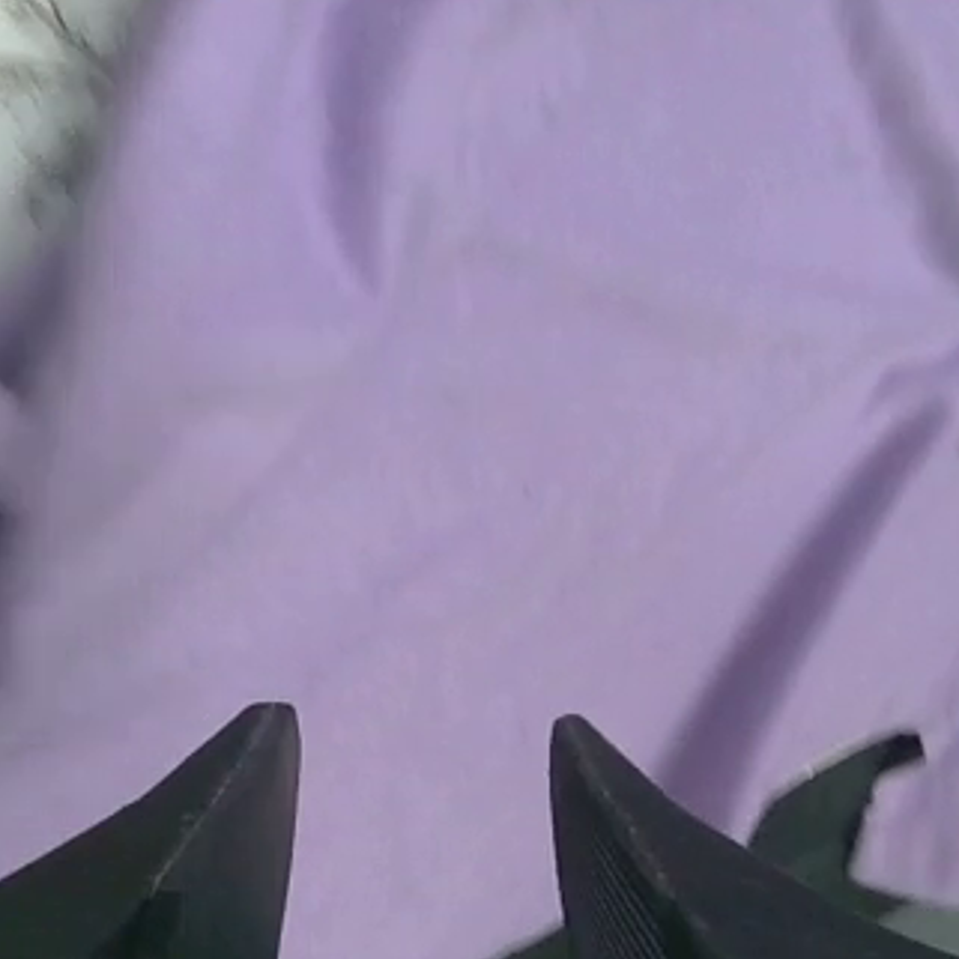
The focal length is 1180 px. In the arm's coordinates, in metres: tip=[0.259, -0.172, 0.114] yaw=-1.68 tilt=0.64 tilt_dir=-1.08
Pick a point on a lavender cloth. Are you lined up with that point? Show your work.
Lavender cloth: pixel (697, 306)
Going straight down, the gripper lands at: (159, 465)
Gap right in the picture: about 0.132 m
Gap up in the picture: about 0.009 m
Picture right, in the arm's axes = (cos(yaw), sin(yaw)) = (cos(-1.68), sin(-1.68)) = (-0.109, -0.994)
Picture up, in the arm's axes = (-sin(yaw), cos(yaw)) = (0.994, -0.109)
Move = gap right * picture right + gap up * picture up = 0.132 * (-0.109, -0.994) + 0.009 * (0.994, -0.109) = (-0.005, -0.132) m
New position = tip + move = (0.259, -0.172) + (-0.005, -0.132) = (0.254, -0.304) m
Length of the move = sqrt((-0.005)^2 + (-0.132)^2) = 0.132 m
Lined up (within 0.02 m)? 0.132 >= 0.02, so no
